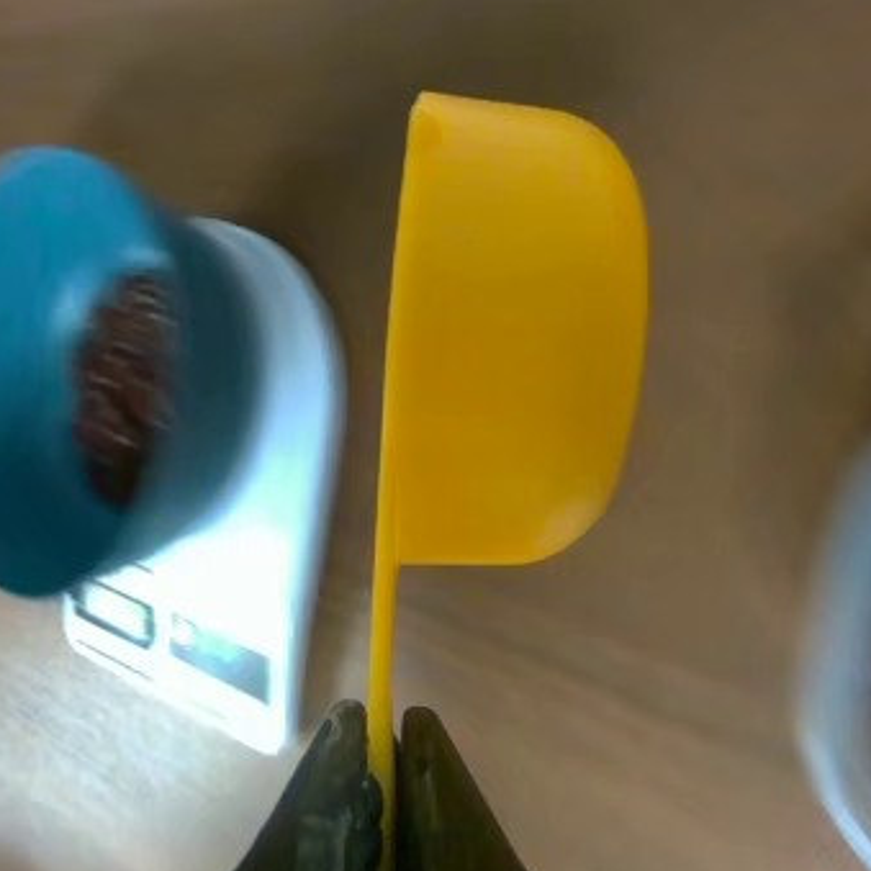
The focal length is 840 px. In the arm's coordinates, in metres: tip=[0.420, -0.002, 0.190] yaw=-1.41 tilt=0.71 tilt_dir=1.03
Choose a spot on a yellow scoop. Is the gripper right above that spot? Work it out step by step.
Yellow scoop: pixel (517, 296)
Going straight down, the gripper lands at: (748, 558)
Gap right in the picture ≈ 0.009 m, after correcting for the viewing angle (in raw pixels, the point is left of the landing spot)
Gap up in the picture ≈ 0.052 m
Picture right, in the arm's axes = (cos(yaw), sin(yaw)) = (cos(-1.41), sin(-1.41)) = (0.160, -0.987)
Picture up, in the arm's axes = (-sin(yaw), cos(yaw)) = (0.987, 0.160)
Move = gap right × picture right + gap up × picture up = 0.009 × (0.160, -0.987) + 0.052 × (0.987, 0.160) = (0.053, -0.001) m
New position = tip + move = (0.420, -0.002) + (0.053, -0.001) = (0.473, -0.003) m
Distance to move = √(0.053² + (-0.001)²) = 0.053 m
Lined up (within 0.02 m)? 0.053 ≥ 0.02, so no
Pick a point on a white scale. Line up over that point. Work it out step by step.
White scale: pixel (191, 620)
Going straight down, the gripper lands at: (748, 558)
Gap right in the picture ≈ -0.234 m
Gap up in the picture ≈ -0.046 m
Picture right, in the arm's axes = (cos(yaw), sin(yaw)) = (cos(-1.41), sin(-1.41)) = (0.160, -0.987)
Picture up, in the arm's axes = (-sin(yaw), cos(yaw)) = (0.987, 0.160)
Move = gap right × picture right + gap up × picture up = -0.234 × (0.160, -0.987) + (-0.046) × (0.987, 0.160) = (-0.083, 0.224) m
New position = tip + move = (0.420, -0.002) + (-0.083, 0.224) = (0.337, 0.222) m
Distance to move = √((-0.083)² + 0.224²) = 0.239 m
Lined up before moving (within 0.02 m)? 0.239 ≥ 0.02, so no
